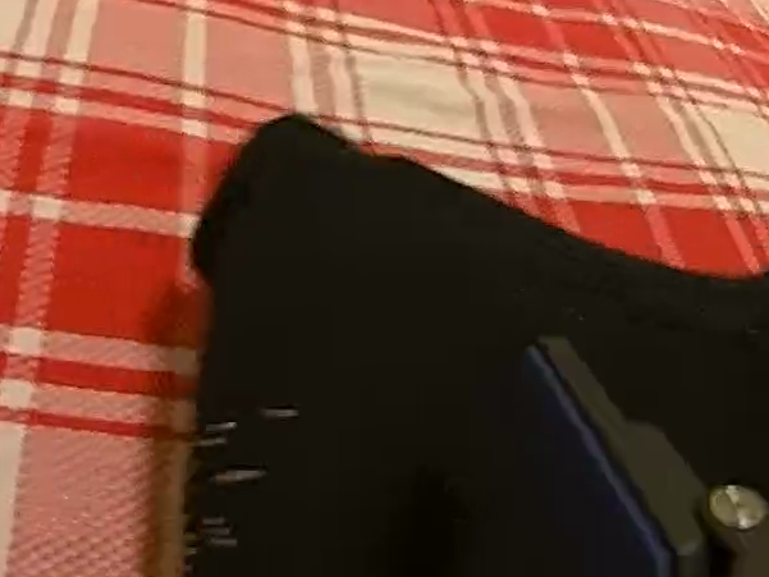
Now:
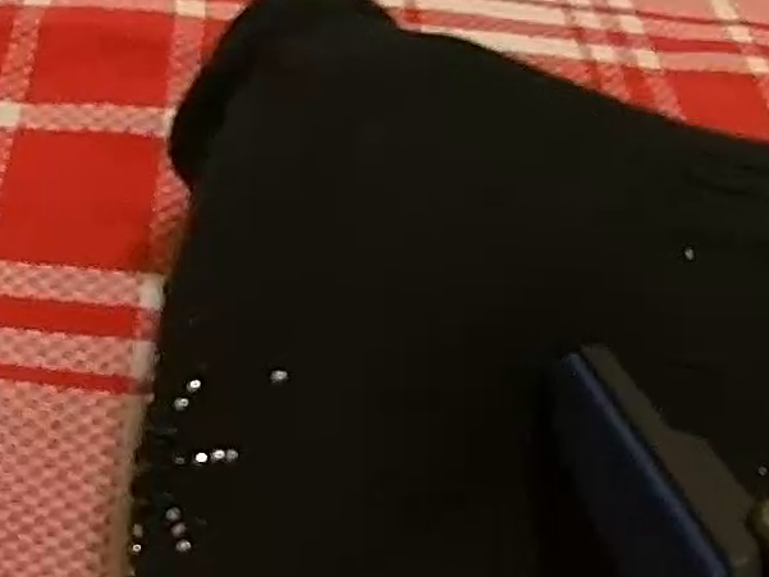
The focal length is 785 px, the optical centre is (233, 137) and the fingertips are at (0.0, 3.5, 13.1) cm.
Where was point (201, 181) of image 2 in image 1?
[216, 282]
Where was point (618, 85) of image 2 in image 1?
[533, 210]
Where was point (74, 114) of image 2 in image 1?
[108, 212]
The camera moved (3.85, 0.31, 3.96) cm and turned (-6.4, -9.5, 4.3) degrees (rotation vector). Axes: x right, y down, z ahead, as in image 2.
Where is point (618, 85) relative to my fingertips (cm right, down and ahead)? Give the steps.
Same point in image 1: (533, 210)
Lens distortion: too large to triangulate
Depth ≈ 19.4 cm
Right of the camera ≈ 10.4 cm
Down from the camera ≈ -1.4 cm
Offset = (right, down, depth) - fingertips = (10.4, -1.4, 19.4) - (0.0, 3.5, 13.1) = (10.4, -4.9, 6.3) cm
Would the fingertips close on that exact spot? no
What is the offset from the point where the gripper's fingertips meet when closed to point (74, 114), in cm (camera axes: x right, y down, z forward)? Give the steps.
Same point in image 1: (108, 212)
Lens distortion: small
With the camera's turn undone = (108, 212) rotated by (6.4, 9.5, -4.3) degrees = (242, 128)
Disparity in x = 242 - 74 = 168 px
Pixels from centre = 242 - 233 = 9 px
Depth = (focal length × move right - pixels from centre × move ahead) / disparity = (785 × 3.85 - 9 × 3.96) / 168 = (3022.25 - 35.64) / 168 = 2986.61 / 168 = 17.8 cm
Right of the camera = (x - centre x) × depth / focal length = (74 - 233) × 17.8 / 785 = -3.6 cm
Down from the camera = (y - centre y) × depth / focal length = (114 - 137) × 17.8 / 785 = -0.5 cm
Offset = (right, down, depth) - fingertips = (-3.6, -0.5, 17.8) - (0.0, 3.5, 13.1) = (-3.6, -4.0, 4.7) cm
Would the fingertips close on that exact spot? no
